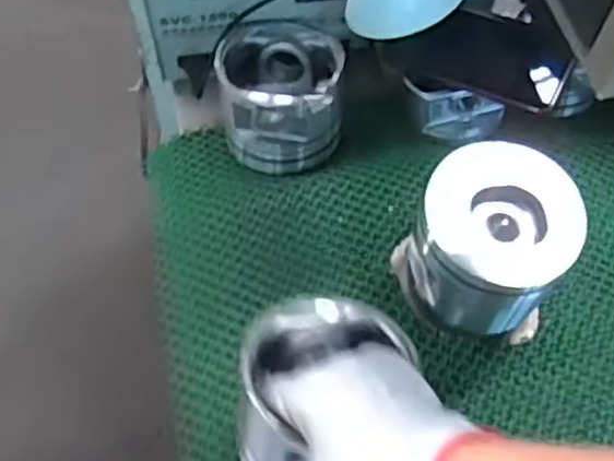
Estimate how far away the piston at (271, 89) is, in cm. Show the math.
Opposite edges: (278, 21), (278, 175)
Actual span ≈ 14.3 cm
Span in pixels = 175 - 21 = 154 px
Focal length ≈ 750 px
Depth = focal length · actual span / span in pixels = 750 · 14.3 / 154 = 69.6 cm
